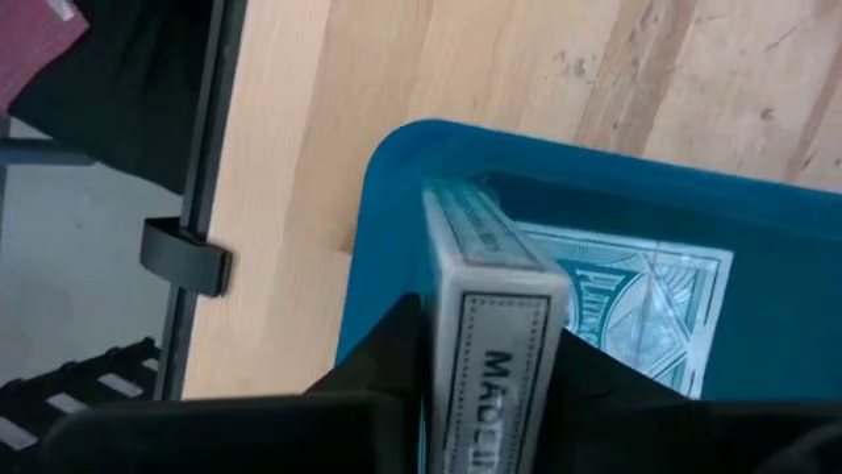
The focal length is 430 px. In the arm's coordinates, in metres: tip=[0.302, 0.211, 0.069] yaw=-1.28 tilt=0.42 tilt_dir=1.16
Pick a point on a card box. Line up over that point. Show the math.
Card box: pixel (494, 348)
Going straight down, the gripper lands at: (501, 273)
Gap right in the image ≈ 0.014 m
Gap up in the image ≈ 0.006 m, ignoring height (the point only appears below the landing spot because of the viewpoint)
Image right, in the arm's axes = (cos(yaw), sin(yaw)) = (cos(-1.28), sin(-1.28)) = (0.287, -0.958)
Image up, in the arm's axes = (-sin(yaw), cos(yaw)) = (0.958, 0.287)
Move = gap right × image right + gap up × image up = 0.014 × (0.287, -0.958) + 0.006 × (0.958, 0.287) = (0.010, -0.012) m
Goal = tip + move = (0.302, 0.211) + (0.010, -0.012) = (0.312, 0.199) m
Length of the move = √(0.010² + (-0.012)²) = 0.016 m
Lined up before moving (within 0.02 m)? 0.016 < 0.02, so yes
